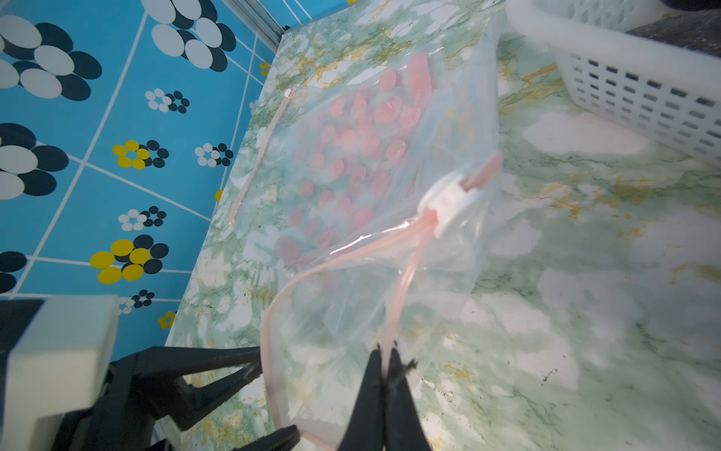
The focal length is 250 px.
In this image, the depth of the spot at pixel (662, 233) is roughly 169 mm.
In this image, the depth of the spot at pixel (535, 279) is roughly 197 mm.
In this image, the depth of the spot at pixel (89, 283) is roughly 412 mm.
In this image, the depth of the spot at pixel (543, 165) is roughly 217 mm.
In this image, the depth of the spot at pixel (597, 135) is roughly 203 mm.
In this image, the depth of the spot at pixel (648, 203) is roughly 177 mm.
